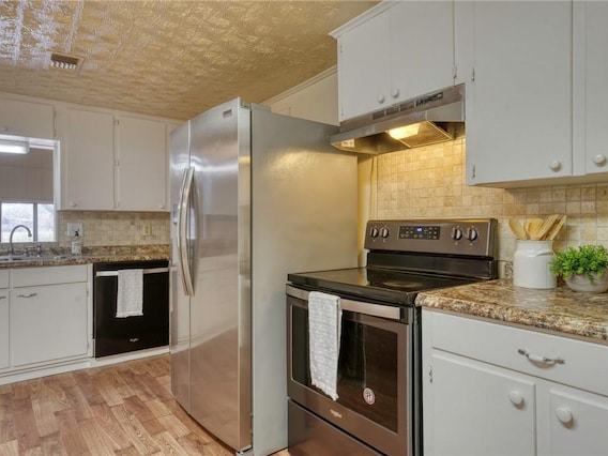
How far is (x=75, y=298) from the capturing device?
3.09m

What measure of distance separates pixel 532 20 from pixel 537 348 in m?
1.11

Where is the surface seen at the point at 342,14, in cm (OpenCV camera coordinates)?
(20, -111, 198)

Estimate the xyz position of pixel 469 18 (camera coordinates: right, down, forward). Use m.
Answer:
(0.66, -0.84, 1.52)

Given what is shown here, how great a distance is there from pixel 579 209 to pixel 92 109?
377cm

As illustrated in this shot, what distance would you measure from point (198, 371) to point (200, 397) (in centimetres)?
14

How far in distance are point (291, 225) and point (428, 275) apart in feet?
2.43

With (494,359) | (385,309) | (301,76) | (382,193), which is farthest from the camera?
(301,76)

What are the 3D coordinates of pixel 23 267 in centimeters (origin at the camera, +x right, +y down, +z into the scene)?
(-210, 29, 286)

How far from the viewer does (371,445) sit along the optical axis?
150 cm

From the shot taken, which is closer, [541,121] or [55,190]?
[541,121]

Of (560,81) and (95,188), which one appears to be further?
(95,188)

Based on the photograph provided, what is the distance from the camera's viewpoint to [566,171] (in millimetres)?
1292

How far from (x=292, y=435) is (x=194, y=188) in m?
1.40

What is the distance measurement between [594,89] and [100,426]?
2820 millimetres

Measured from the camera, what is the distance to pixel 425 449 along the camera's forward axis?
1377 millimetres

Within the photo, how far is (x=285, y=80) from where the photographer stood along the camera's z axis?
288cm

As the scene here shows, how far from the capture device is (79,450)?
1.97 m

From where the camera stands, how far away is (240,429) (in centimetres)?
186

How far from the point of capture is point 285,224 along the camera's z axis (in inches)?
78.1

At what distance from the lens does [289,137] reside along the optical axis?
2.01m

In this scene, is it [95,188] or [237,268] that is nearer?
[237,268]

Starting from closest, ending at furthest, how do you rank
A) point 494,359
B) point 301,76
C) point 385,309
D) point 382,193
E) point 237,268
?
point 494,359, point 385,309, point 237,268, point 382,193, point 301,76
